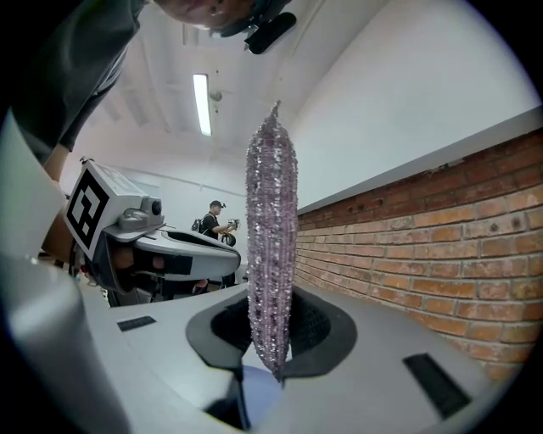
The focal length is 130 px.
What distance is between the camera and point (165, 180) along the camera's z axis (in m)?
2.491

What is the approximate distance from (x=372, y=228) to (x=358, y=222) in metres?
0.096

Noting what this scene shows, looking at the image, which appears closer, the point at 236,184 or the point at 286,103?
the point at 286,103

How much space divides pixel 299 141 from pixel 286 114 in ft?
2.467

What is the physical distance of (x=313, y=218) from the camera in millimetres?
1088

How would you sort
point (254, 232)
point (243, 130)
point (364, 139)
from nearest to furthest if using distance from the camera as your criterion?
point (254, 232)
point (364, 139)
point (243, 130)

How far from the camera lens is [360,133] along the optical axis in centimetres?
56.0

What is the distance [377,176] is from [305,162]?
83.8cm

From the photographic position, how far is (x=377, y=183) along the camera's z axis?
0.475 metres

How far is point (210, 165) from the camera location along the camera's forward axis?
295.6cm

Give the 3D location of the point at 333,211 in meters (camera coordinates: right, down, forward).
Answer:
(0.419, -0.051, 0.875)

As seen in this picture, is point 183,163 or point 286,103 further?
point 183,163

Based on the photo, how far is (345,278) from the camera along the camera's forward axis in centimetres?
61.7

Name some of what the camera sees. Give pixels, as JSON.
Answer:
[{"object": "soft pink mesh scrubber", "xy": [271, 238]}]

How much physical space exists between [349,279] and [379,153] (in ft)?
2.072

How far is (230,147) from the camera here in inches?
104.96

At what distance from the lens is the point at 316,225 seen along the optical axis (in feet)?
3.364

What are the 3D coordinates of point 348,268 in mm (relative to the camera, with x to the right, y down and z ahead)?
(404, 271, 626)
